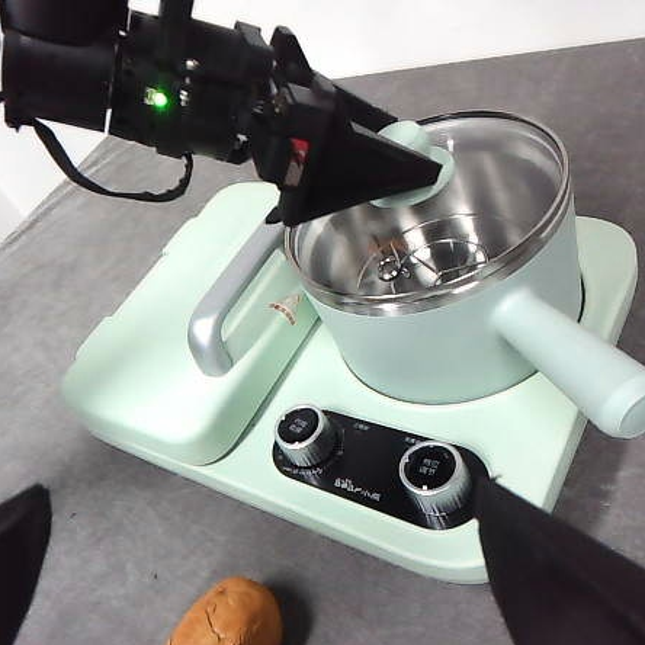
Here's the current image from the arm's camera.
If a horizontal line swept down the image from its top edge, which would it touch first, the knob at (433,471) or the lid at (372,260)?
the lid
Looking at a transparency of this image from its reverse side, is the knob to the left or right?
left
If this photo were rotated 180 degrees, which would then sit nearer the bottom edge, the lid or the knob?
the lid
